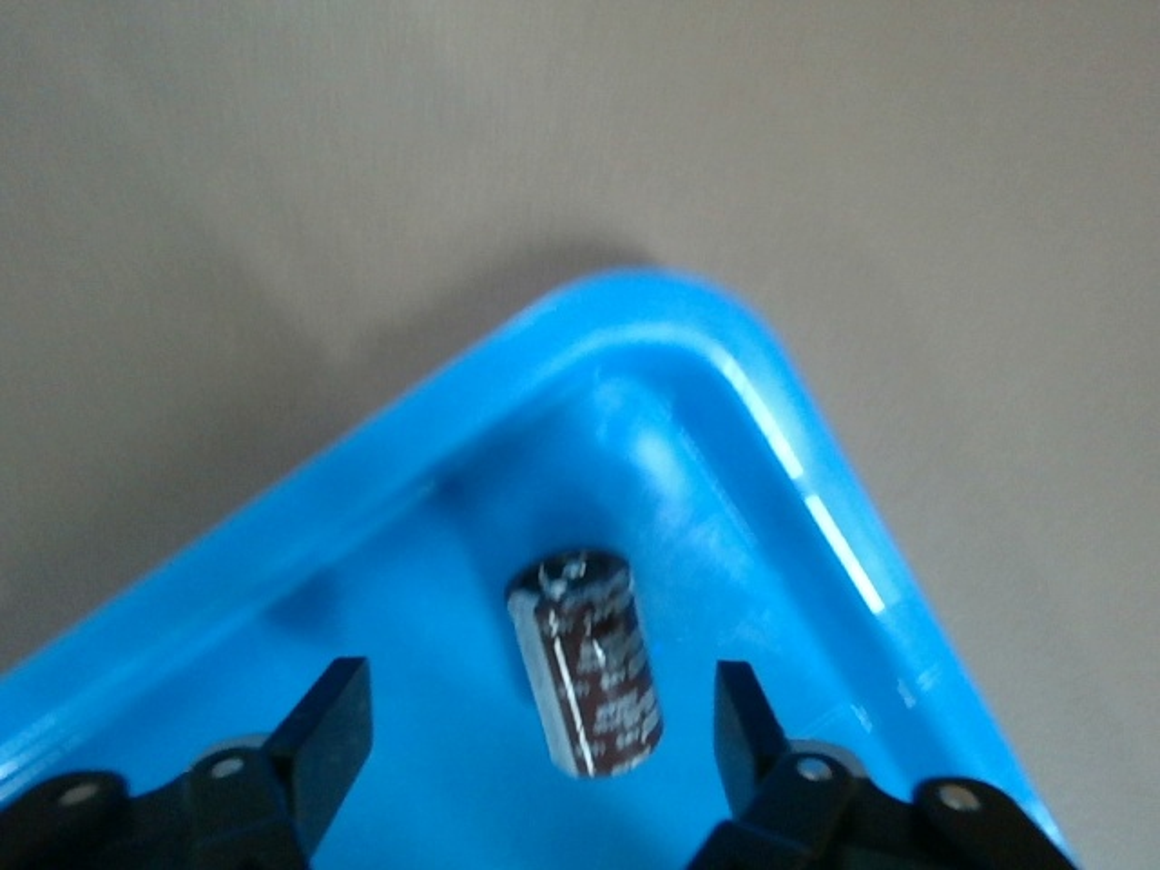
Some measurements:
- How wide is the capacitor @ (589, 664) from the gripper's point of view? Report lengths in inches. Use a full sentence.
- The real width of the capacitor @ (589, 664) is roughly 1.1 in.
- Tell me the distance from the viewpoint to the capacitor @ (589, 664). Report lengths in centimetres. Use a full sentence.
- The capacitor @ (589, 664) is at a depth of 15.7 cm.
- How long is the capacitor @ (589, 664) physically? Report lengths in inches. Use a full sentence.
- Judging from the image, the capacitor @ (589, 664) is about 2.1 in long.
